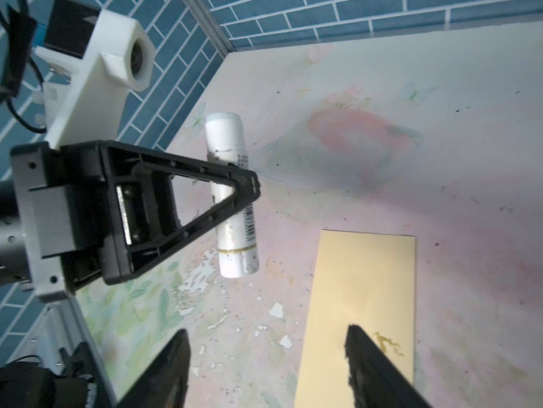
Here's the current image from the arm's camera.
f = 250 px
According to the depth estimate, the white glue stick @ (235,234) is 15 centimetres from the camera.
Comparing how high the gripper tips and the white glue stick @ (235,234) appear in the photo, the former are lower.
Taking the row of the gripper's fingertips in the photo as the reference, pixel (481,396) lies below it.
